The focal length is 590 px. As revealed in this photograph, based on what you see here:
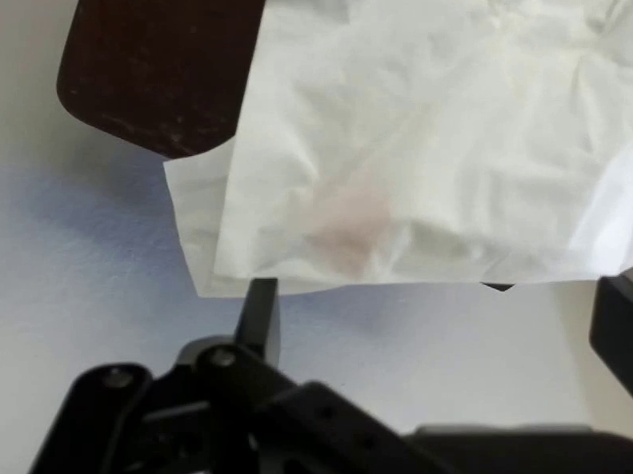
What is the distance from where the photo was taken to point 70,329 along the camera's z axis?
0.63 m

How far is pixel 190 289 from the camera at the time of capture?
0.74 metres

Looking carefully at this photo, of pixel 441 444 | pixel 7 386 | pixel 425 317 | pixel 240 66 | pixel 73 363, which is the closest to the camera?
pixel 441 444

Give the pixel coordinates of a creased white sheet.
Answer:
(470, 93)

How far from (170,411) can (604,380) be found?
4.034 ft

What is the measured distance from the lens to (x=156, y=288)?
714 mm

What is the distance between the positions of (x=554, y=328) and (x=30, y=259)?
951 millimetres

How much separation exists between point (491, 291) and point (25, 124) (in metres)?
0.83

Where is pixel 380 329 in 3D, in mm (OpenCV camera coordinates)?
(97, 140, 886)

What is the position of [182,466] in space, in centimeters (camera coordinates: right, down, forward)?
(-2.6, 4.4, 11.4)

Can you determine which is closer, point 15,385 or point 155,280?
point 15,385

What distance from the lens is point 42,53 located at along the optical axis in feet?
2.69

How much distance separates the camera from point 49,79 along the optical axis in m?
0.80

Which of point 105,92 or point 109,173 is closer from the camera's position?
point 105,92

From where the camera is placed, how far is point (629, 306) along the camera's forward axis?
0.465 feet

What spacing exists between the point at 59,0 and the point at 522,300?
3.173 feet

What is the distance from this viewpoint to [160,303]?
707 millimetres

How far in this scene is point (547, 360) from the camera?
3.571 ft
